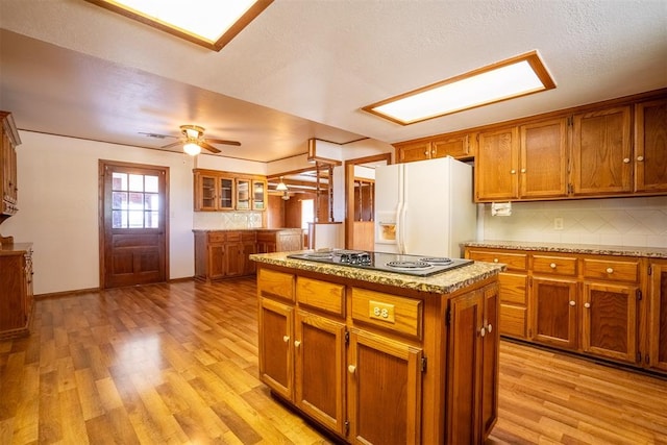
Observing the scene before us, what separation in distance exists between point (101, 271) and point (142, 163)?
1.88 m

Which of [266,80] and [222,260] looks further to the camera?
[222,260]

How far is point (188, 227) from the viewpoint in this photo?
588cm

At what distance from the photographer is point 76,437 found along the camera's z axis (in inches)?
64.2

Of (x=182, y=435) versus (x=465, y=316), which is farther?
(x=182, y=435)

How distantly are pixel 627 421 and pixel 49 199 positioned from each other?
21.6 feet

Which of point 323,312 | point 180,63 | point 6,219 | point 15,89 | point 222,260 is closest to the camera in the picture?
point 323,312

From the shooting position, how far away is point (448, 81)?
2.22 metres

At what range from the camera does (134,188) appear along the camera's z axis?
5301 mm

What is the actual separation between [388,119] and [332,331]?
7.29ft

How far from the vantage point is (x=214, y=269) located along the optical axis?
5.64 meters

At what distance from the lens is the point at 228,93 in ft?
7.97

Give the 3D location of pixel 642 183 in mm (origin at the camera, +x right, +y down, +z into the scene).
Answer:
(2414, -301, 2436)

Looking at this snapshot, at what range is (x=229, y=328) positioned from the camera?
10.7ft

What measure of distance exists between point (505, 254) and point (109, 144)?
582 cm

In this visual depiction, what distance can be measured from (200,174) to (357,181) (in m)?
3.00

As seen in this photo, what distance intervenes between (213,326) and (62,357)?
1.21 m

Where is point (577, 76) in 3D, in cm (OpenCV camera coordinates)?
(169, -101, 216)

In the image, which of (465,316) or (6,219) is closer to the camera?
(465,316)

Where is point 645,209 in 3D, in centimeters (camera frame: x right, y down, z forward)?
(267, -11, 266)

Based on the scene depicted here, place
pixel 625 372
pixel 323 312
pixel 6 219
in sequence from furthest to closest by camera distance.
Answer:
pixel 6 219 > pixel 625 372 > pixel 323 312

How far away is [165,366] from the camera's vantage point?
7.94ft

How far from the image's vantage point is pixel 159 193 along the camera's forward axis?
555 cm
